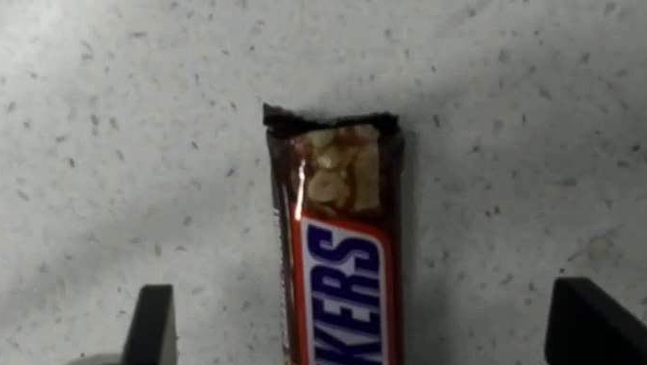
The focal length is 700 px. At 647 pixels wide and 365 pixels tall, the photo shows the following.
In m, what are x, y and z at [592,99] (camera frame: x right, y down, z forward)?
(0.067, -0.021, 0.190)

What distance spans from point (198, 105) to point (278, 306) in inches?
2.39

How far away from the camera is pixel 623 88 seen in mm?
190

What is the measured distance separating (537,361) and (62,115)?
0.490ft

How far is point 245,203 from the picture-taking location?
19.3 centimetres

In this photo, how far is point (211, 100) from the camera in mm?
188

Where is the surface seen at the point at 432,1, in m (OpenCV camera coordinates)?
(0.027, -0.045, 0.185)

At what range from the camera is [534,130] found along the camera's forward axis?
19.1 centimetres

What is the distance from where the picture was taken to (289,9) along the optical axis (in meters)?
0.18

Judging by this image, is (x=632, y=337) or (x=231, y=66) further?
(x=231, y=66)

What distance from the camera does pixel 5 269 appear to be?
0.19 metres

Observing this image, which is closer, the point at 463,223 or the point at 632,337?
the point at 632,337

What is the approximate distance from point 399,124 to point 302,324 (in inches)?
2.31

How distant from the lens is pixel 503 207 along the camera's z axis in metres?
0.19

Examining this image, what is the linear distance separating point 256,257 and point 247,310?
0.052 feet

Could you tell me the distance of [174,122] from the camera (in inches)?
7.42

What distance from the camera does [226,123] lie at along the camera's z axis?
7.44 inches

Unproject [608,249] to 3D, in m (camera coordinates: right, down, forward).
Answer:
(0.075, 0.018, 0.197)

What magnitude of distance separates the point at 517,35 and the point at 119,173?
111mm

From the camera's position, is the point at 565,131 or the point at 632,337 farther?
the point at 565,131

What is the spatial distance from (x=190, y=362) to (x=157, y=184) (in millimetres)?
54
